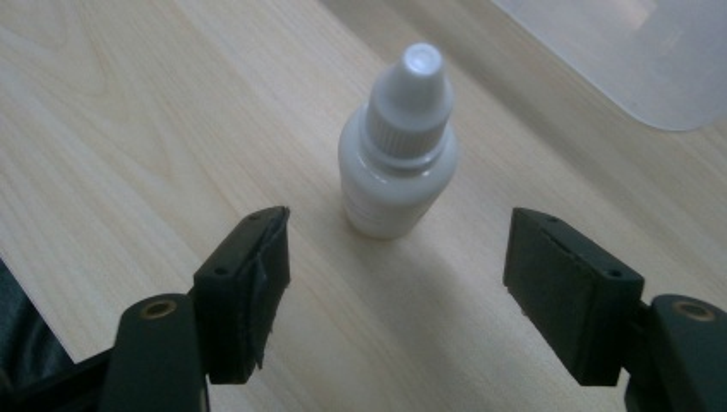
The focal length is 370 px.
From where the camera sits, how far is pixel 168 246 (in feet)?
0.450

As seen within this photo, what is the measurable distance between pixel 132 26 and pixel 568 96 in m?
0.189

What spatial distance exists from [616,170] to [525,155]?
0.037 m

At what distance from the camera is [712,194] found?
0.488 feet

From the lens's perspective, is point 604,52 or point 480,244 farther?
point 604,52

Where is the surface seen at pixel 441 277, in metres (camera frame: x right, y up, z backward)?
(0.029, -0.026, -0.138)

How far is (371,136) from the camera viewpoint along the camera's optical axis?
3.10 inches

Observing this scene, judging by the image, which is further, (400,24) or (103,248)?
(400,24)

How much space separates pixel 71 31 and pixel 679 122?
26.2cm

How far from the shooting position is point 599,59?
0.532 ft

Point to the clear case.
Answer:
(635, 52)

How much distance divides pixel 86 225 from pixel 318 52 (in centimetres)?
11.3

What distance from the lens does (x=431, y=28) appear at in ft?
0.536

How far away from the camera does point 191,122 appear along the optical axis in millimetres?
149

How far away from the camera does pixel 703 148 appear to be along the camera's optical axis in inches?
6.05

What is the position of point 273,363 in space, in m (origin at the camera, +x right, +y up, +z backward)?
(-0.031, -0.054, -0.129)

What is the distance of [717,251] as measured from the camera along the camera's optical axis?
0.470 ft

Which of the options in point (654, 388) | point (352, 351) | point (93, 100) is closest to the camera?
point (654, 388)
